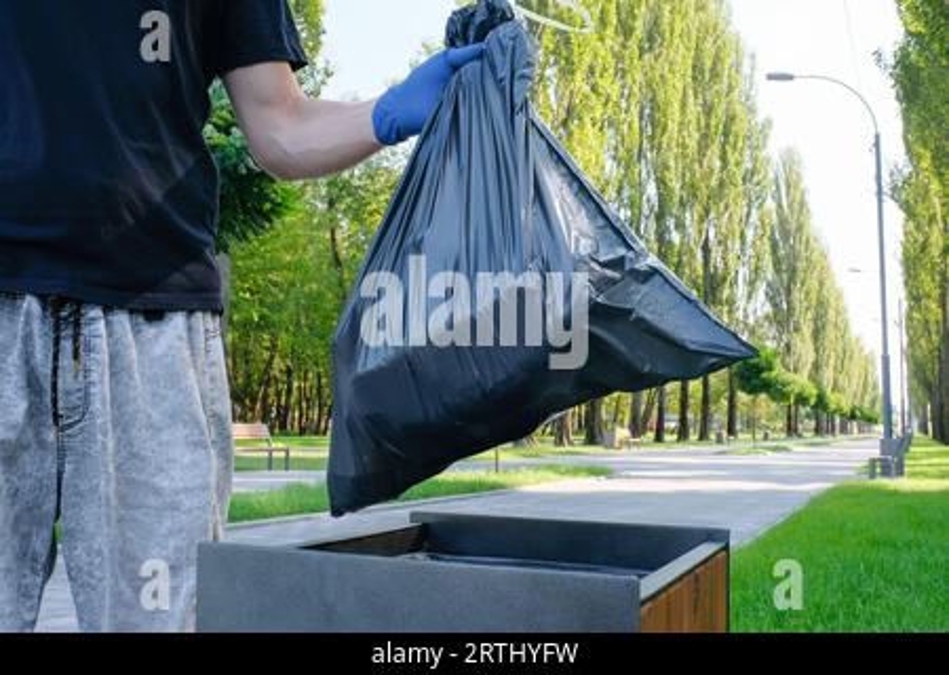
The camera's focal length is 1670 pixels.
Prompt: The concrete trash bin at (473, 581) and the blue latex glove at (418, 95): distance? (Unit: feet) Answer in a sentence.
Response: Taking depth into account, the concrete trash bin at (473, 581) and the blue latex glove at (418, 95) are 2.0 feet apart.

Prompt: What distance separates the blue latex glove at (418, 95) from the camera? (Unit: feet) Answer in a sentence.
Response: Looking through the camera, the blue latex glove at (418, 95) is about 6.9 feet away.

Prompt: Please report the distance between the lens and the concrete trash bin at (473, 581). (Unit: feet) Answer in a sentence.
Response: The z-distance from the camera to the concrete trash bin at (473, 581) is 6.3 feet.

